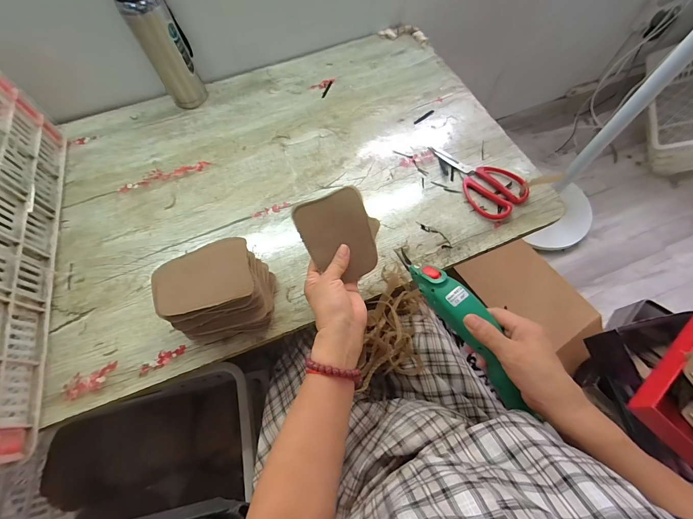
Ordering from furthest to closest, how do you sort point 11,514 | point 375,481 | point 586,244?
point 586,244
point 11,514
point 375,481

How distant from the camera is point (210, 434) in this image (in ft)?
1.978

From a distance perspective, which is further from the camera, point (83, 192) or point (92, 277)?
point (83, 192)

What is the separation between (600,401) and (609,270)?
1.554 feet

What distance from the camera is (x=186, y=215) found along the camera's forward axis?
0.550m

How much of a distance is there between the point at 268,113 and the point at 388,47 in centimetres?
33.4

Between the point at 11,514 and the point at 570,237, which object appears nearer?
the point at 11,514

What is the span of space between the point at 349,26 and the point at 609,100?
3.712ft

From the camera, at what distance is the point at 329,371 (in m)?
0.324

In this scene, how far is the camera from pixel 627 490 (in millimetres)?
219

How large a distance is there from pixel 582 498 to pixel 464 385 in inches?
8.79

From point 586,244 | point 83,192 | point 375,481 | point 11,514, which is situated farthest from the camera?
point 586,244

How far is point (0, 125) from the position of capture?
49.3 cm

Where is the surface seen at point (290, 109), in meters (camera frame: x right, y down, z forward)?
(-0.120, -0.325, 0.666)

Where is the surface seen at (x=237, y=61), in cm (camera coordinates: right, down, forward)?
(-26.0, -47.2, 73.4)

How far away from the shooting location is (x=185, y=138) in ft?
2.106

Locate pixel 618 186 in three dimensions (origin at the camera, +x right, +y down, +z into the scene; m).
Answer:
(1.061, -0.283, 1.202)

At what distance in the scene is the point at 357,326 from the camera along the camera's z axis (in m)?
0.358

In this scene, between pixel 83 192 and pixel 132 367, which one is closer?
pixel 132 367

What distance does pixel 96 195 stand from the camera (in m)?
0.580

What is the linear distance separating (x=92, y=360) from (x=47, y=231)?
25.1cm

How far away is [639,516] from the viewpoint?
0.652 feet

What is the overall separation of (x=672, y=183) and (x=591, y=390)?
89.5 centimetres
